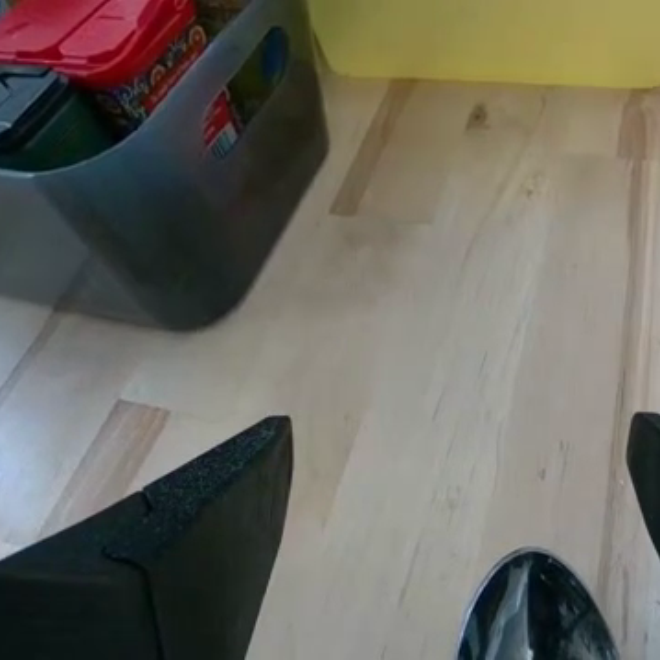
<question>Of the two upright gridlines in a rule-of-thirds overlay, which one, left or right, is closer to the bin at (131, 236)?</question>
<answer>Left</answer>
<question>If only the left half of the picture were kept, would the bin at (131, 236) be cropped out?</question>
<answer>No</answer>
